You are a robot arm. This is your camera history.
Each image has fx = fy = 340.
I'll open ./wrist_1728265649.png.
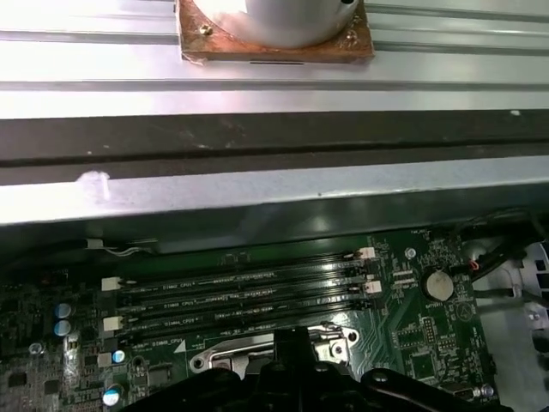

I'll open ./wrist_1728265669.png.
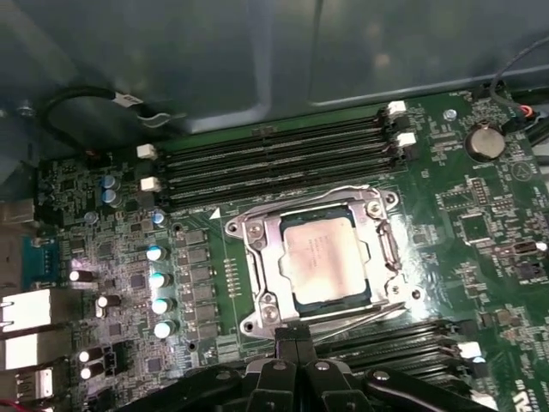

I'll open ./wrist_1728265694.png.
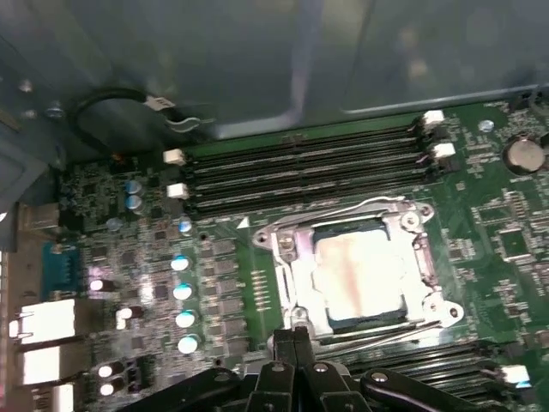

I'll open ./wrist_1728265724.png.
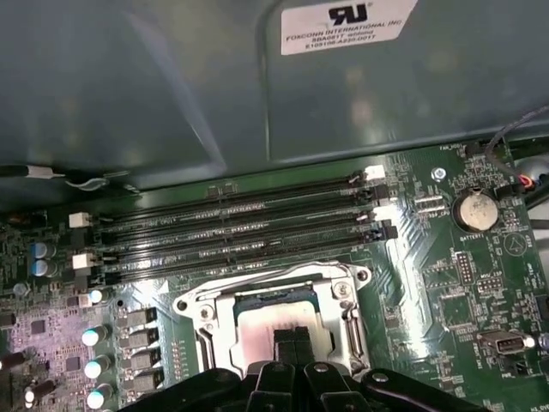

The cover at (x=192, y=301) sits 6.8 inches from the camera.
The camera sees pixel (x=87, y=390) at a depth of 6.6 inches.
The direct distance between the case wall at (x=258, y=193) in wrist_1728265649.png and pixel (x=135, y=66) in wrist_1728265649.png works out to 9.1 inches.
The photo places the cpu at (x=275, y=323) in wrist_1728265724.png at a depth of 6.7 inches.
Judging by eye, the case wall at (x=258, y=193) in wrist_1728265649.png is 2.6 inches from the camera.
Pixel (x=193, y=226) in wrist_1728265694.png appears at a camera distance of 7.5 inches.
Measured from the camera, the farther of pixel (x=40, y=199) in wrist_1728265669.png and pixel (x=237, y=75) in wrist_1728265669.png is pixel (x=40, y=199) in wrist_1728265669.png.
